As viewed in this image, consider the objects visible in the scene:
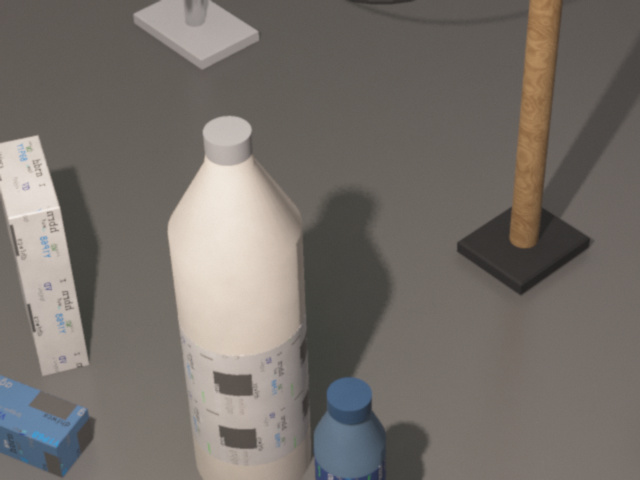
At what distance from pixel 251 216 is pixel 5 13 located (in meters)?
0.748

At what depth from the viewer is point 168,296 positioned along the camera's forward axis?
4.122ft

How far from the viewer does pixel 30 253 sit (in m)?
1.105

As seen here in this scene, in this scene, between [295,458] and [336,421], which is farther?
[295,458]

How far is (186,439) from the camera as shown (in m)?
1.139

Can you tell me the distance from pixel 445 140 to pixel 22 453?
51.5 cm

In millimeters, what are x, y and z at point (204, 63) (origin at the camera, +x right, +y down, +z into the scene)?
(-116, -178, 1493)

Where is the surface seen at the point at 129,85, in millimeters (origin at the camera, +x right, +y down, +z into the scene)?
(-190, -154, 1482)

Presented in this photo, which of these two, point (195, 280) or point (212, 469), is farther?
point (212, 469)

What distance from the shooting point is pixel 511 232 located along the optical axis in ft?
4.162

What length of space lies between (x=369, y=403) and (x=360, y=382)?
0.72 inches

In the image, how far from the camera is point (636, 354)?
1.195 meters

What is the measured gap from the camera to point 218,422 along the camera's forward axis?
1043mm

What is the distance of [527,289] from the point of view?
1.248 metres

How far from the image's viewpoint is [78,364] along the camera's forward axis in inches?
47.05

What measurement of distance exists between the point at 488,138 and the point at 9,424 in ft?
1.790

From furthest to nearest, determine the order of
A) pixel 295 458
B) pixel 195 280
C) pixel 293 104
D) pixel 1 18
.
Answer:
pixel 1 18
pixel 293 104
pixel 295 458
pixel 195 280

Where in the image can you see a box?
[41,256]
